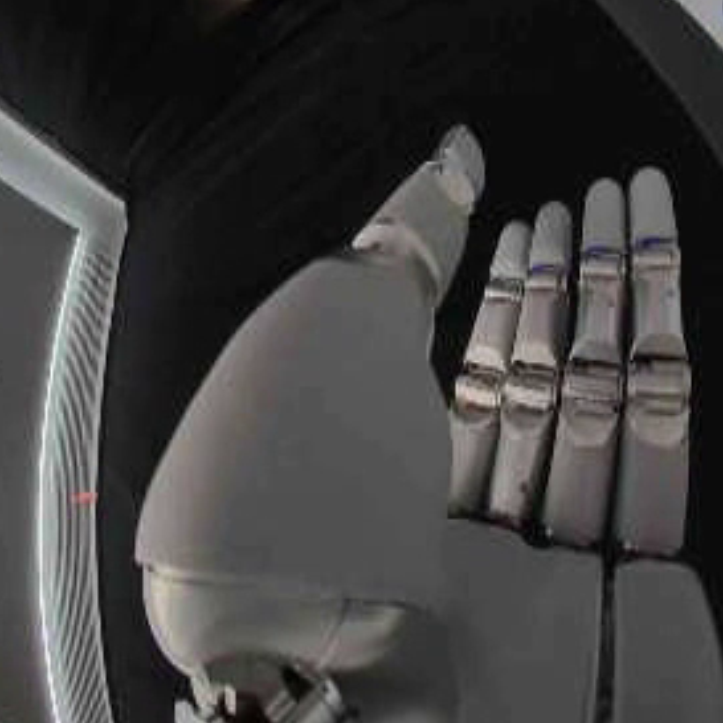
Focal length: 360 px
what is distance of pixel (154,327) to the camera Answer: 1120 mm
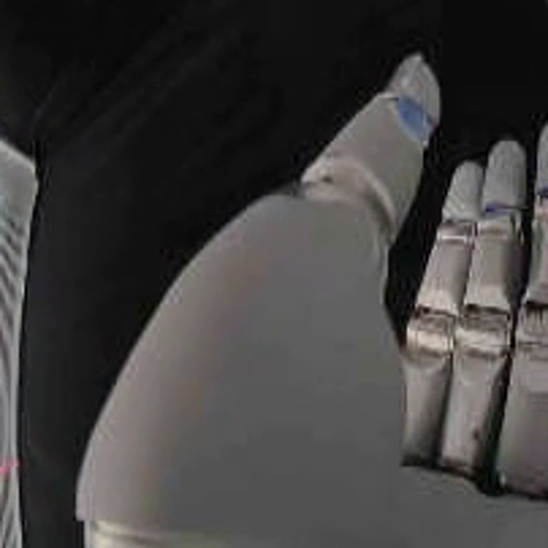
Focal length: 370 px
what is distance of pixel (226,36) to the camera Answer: 1000 mm
